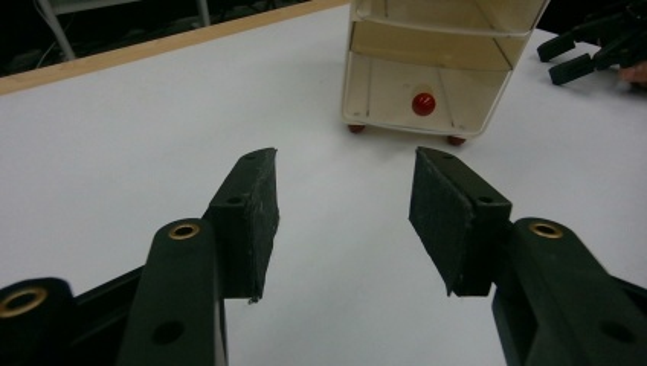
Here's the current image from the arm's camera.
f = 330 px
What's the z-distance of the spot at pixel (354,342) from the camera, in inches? Depth: 7.0in.
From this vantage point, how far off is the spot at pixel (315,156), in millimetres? About 287mm from the camera.
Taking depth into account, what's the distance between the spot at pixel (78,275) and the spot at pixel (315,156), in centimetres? About 18.3cm, straight-line.
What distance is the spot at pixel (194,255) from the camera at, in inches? 2.6in from the camera.
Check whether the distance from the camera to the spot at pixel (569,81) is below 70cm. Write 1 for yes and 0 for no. 1
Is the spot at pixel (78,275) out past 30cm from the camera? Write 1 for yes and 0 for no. 0
